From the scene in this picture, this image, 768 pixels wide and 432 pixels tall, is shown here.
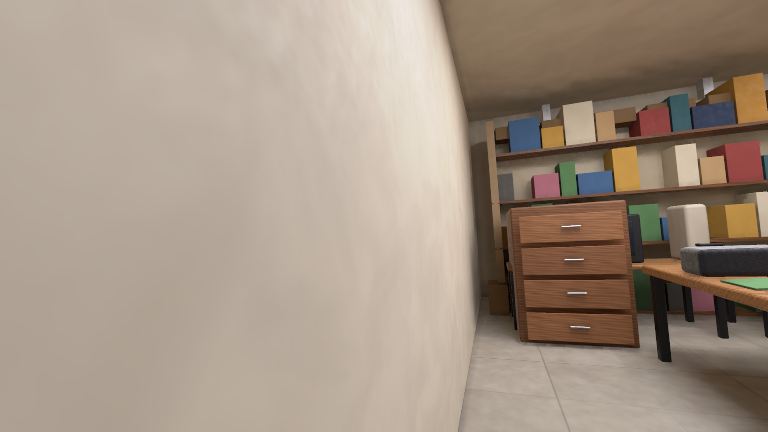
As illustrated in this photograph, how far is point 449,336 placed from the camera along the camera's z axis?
1.81 metres

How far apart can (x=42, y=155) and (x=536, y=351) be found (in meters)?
3.42

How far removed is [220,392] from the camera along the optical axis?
33.3 centimetres

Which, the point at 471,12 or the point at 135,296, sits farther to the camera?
the point at 471,12

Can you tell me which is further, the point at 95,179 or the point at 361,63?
the point at 361,63

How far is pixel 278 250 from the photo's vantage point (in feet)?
1.44

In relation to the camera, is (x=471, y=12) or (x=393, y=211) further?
(x=471, y=12)

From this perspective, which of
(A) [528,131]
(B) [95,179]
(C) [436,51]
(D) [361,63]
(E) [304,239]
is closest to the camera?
(B) [95,179]

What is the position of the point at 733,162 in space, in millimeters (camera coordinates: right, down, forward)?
(3991, -611, 3627)

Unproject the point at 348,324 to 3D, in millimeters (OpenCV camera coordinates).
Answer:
(-70, 213, 623)

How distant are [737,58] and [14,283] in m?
6.02

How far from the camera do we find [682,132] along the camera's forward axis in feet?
12.35

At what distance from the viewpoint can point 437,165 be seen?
1.84 meters

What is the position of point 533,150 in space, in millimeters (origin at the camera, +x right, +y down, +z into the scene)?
(2017, -884, 4286)

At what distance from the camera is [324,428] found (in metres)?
0.52

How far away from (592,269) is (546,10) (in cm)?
232.7

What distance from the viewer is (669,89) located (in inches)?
180.61

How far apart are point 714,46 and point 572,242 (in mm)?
2816

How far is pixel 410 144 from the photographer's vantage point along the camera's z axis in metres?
1.24

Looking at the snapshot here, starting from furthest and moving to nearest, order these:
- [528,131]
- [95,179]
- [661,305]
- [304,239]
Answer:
[528,131]
[661,305]
[304,239]
[95,179]

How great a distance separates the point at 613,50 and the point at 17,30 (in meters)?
4.55

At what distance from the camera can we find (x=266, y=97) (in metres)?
0.44

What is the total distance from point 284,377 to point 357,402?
269 millimetres
